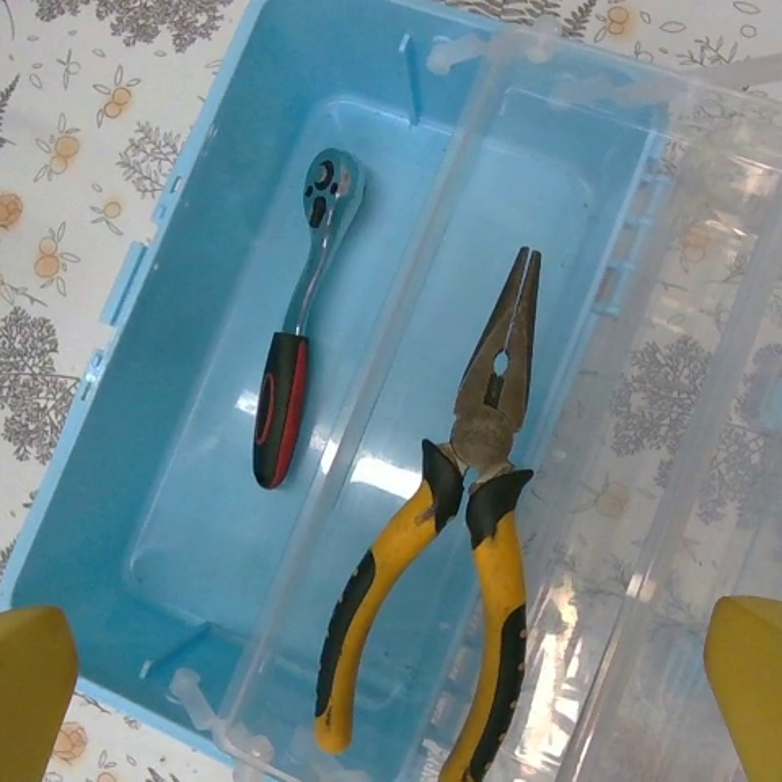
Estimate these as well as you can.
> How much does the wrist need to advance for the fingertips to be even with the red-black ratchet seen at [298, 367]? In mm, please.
About 179 mm, forward only.
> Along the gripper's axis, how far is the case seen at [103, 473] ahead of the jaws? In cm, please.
14.0 cm forward.
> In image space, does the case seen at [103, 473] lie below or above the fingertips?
The case seen at [103, 473] appears above the fingertips in the shot.
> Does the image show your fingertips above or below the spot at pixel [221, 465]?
In the image, the fingertips are below the spot at pixel [221, 465].
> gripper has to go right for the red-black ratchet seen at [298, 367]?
no
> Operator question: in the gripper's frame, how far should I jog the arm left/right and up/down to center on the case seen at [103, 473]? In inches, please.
It's 4.3 in left and 2.4 in down in the gripper's frame.
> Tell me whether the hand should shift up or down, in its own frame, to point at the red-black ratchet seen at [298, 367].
Shift down.
